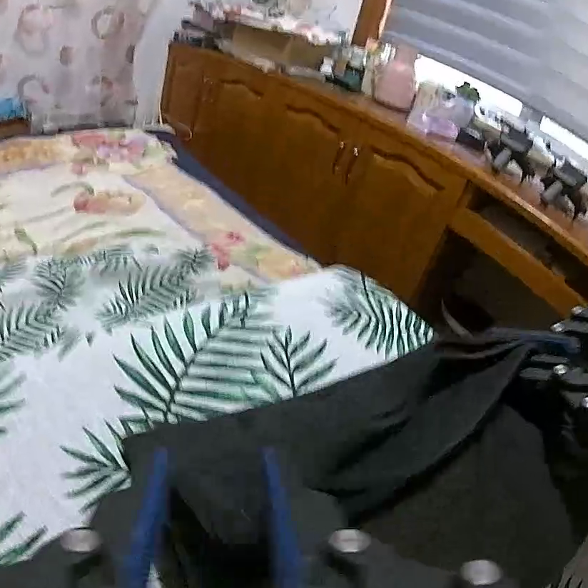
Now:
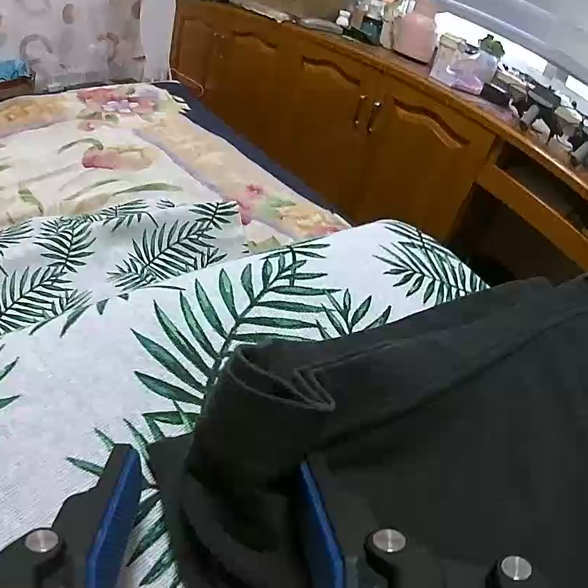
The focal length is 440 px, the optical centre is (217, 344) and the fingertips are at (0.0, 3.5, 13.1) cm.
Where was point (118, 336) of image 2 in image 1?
[103, 360]
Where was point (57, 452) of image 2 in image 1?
[54, 442]
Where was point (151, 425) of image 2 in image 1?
[125, 426]
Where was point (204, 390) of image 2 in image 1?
[167, 403]
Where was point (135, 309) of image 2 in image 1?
[116, 341]
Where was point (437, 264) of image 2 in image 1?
[376, 306]
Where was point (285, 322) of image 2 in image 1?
[234, 352]
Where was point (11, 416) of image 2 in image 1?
[19, 415]
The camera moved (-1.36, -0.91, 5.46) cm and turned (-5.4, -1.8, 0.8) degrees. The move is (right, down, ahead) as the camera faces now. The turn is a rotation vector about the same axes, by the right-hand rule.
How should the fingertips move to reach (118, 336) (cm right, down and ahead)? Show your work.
Same point in image 1: (103, 360)
Lens distortion: too large to triangulate
Estimated depth ≈ 18.3 cm
Right of the camera = (x − centre x) × depth / focal length = (118 − 217) × 18.3 / 440 = -4.1 cm
Down from the camera = (y − centre y) × depth / focal length = (336 − 344) × 18.3 / 440 = -0.3 cm
From the fingertips = (right, down, depth) − fingertips = (-4.1, -0.3, 18.3) − (0.0, 3.5, 13.1) = (-4.1, -3.8, 5.2) cm
Between the fingers? no
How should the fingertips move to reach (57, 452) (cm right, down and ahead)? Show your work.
Same point in image 1: (54, 442)
Lens distortion: noticeable, but triangulation still works here
Corrected for the turn = (54, 442) rotated by (5.4, 1.8, -0.8) degrees = (73, 401)
Disparity in y = 401 − 452 = -51 px
Pixels from centre = 401 − 344 = 57 px
Depth = (focal length × move down − pixels from centre × move ahead) / disparity = (440 × (-0.91) − 57 × 5.46) / (-51) = (-400.4 − 311.22) / (-51) = -711.62 / (-51) = 14.0 cm
Right of the camera ≈ -5.4 cm
Down from the camera ≈ 3.6 cm
From the fingertips = (right, down, depth) − fingertips = (-5.4, 3.6, 14.0) − (0.0, 3.5, 13.1) = (-5.4, 0.1, 0.9) cm
Between the fingers? no
